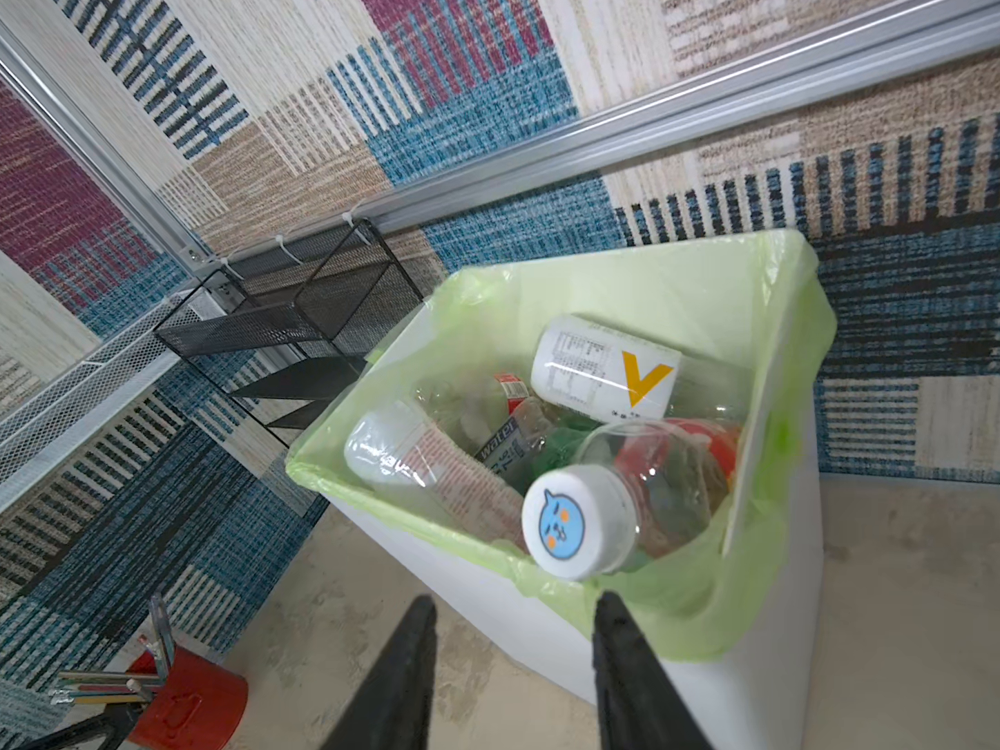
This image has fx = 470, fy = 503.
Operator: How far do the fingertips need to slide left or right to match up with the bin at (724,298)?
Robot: Roughly 5.2 in right for the bin at (724,298).
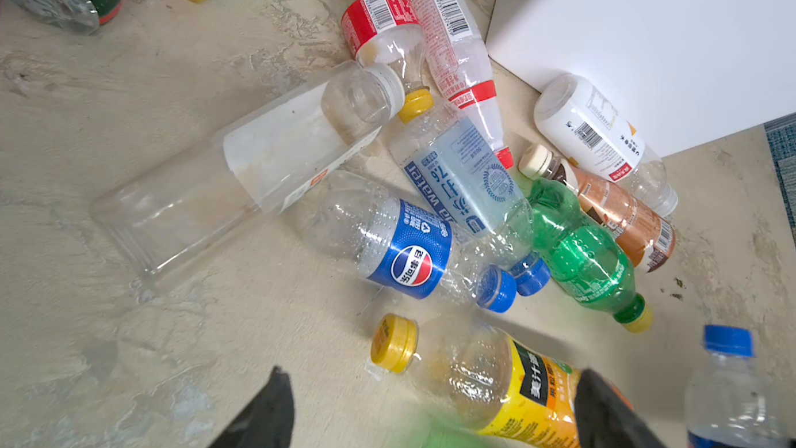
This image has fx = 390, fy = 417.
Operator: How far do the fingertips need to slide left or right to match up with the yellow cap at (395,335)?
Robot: Roughly 1.0 in left for the yellow cap at (395,335).
